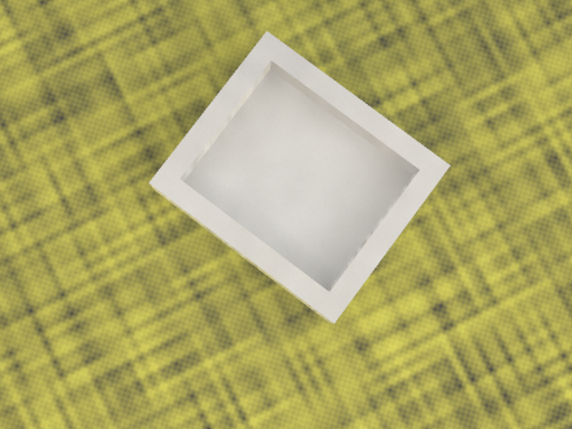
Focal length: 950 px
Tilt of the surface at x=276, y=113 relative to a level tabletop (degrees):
0 deg
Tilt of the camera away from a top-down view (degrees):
6 deg
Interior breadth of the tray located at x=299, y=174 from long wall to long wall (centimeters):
6 cm
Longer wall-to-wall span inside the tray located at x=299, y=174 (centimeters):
7 cm
